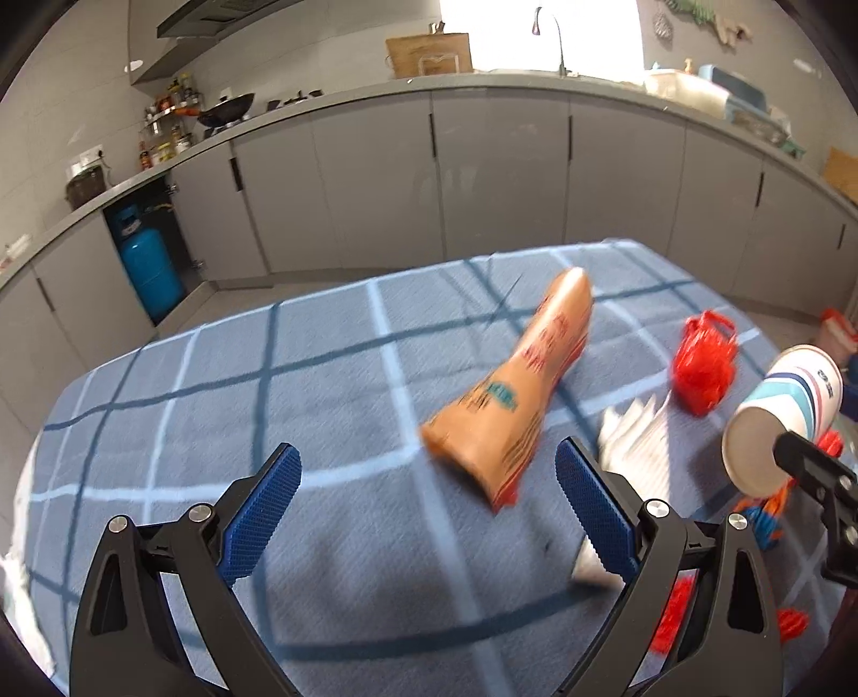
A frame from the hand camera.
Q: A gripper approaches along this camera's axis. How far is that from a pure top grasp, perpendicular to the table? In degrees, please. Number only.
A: 48
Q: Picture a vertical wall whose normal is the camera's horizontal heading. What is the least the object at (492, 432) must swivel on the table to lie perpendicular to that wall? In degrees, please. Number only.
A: 49
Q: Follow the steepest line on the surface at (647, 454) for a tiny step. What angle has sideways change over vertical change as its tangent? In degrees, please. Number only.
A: 68
